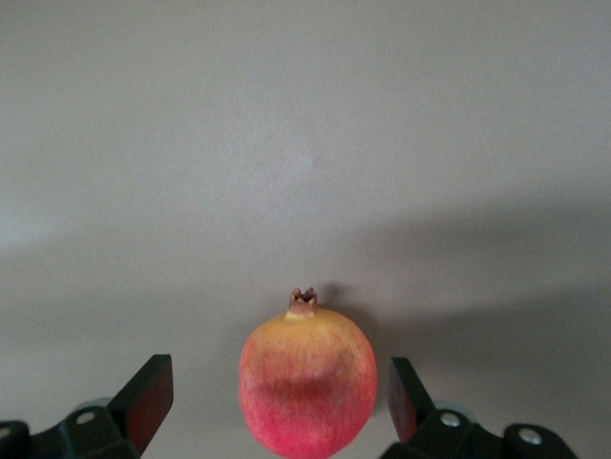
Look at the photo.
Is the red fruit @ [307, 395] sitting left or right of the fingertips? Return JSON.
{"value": "right"}

